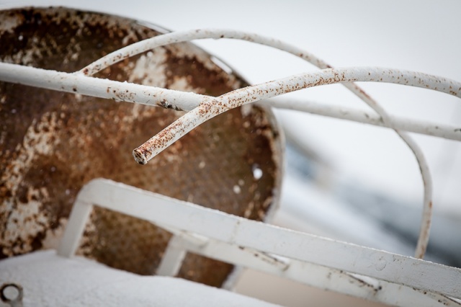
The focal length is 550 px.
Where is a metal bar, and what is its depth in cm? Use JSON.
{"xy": [75, 227], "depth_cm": 74.8}
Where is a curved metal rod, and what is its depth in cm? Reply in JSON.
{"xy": [302, 55], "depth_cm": 70.1}
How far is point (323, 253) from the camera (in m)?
0.624
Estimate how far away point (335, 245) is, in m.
0.623
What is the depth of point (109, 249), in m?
0.862
